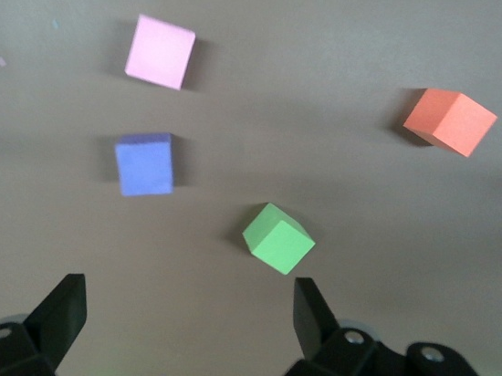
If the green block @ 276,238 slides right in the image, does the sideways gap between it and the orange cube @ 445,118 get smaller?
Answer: Yes
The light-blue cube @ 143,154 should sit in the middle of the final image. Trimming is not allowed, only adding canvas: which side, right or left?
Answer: Left
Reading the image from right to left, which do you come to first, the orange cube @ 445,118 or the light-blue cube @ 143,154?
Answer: The orange cube
